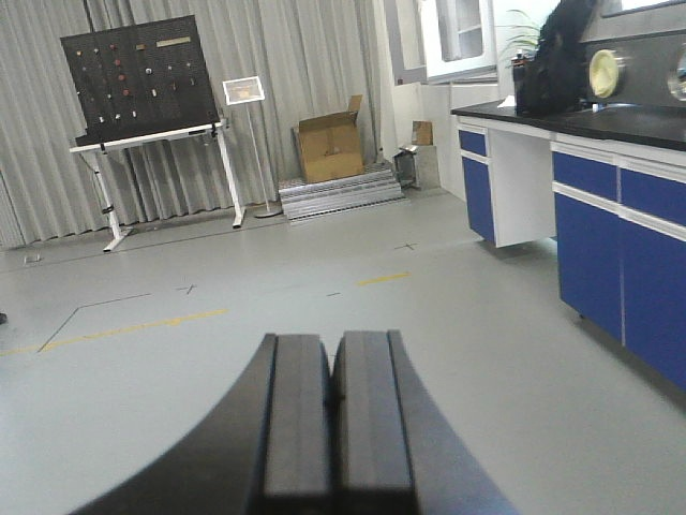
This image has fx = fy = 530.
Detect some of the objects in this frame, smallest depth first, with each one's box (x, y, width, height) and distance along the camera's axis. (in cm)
blue and white cabinet: [551, 143, 135, 245], 152.4 cm
round beige object: [588, 49, 34, 50], 171.1 cm
black backpack: [516, 0, 80, 115], 189.4 cm
blue and white cabinet: [459, 117, 96, 130], 251.3 cm
green plant: [499, 10, 42, 47], 276.2 cm
black pegboard: [61, 16, 158, 129], 395.4 cm
sign stand: [223, 76, 60, 142], 423.3 cm
stack of metal panels: [279, 162, 126, 59], 431.0 cm
cardboard box: [298, 95, 65, 87], 433.6 cm
cardboard box: [412, 121, 21, 25], 439.8 cm
gray curtain: [0, 0, 381, 242], 471.0 cm

